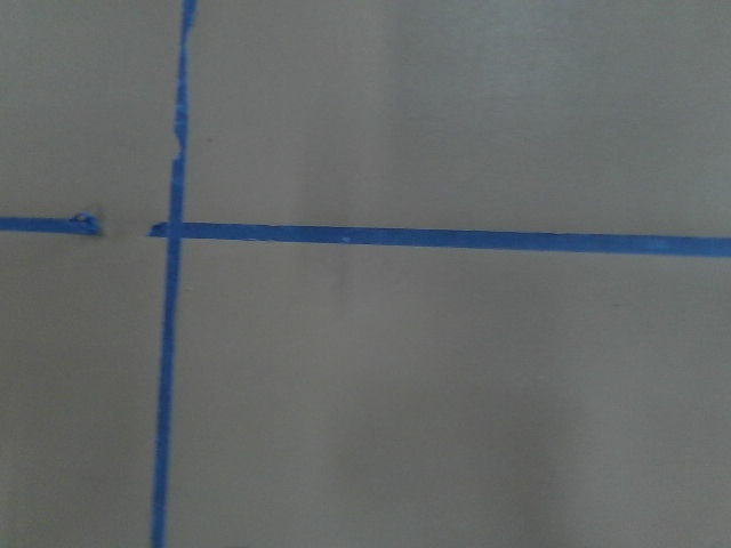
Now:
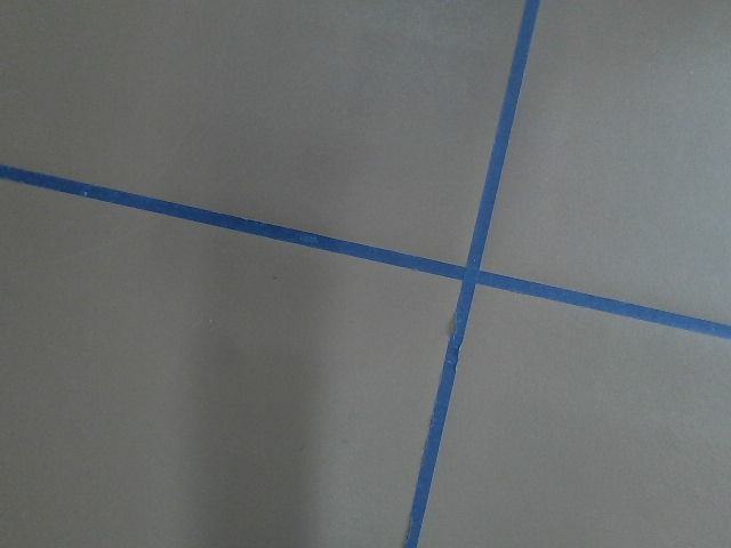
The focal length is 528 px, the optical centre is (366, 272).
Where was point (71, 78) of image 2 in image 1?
[306, 105]
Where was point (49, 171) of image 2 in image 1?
[299, 221]
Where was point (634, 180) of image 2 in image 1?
out of view
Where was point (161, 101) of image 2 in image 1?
[419, 106]
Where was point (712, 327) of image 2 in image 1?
out of view
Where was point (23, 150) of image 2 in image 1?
[265, 202]
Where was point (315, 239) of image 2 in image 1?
[667, 242]
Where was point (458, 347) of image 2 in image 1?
out of view
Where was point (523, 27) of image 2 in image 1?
out of view
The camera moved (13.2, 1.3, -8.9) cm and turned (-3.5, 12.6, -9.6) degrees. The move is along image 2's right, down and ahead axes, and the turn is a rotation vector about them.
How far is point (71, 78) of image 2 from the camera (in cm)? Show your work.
In image 1: (306, 105)
Lens distortion: small
Corrected for the turn = (306, 105) rotated by (3.5, -12.6, 9.6) degrees = (215, 42)
Shift in x = 215 - 71 = 144 px
Pixels from centre = 215 - 366 = -151 px
Depth = (focal length × move right - pixels from centre × move ahead) / shift = (528 × 13.2 - (-151) × (-8.9)) / 144 = (6969.6 - 1343.9) / 144 = 5625.7 / 144 = 39.1 cm
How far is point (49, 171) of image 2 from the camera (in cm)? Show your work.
In image 1: (299, 221)
Lens distortion: small
Corrected for the turn = (299, 221) rotated by (3.5, -12.6, 9.6) degrees = (188, 163)
Shift in x = 188 - 49 = 139 px
Pixels from centre = 188 - 366 = -178 px
Depth = (focal length × move right - pixels from centre × move ahead) / shift = (528 × 13.2 - (-178) × (-8.9)) / 139 = (6969.6 - 1584.2) / 139 = 5385.4 / 139 = 38.7 cm
